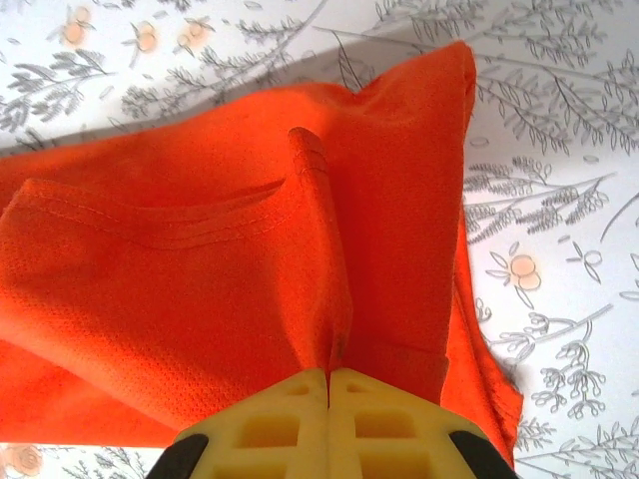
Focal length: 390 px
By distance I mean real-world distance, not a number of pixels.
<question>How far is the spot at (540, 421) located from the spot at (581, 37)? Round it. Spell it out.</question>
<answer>eighteen centimetres</answer>
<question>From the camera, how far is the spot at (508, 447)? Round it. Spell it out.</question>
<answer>nineteen centimetres</answer>
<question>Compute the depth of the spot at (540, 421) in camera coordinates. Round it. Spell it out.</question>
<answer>nineteen centimetres</answer>
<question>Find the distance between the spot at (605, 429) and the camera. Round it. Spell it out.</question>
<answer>eighteen centimetres</answer>
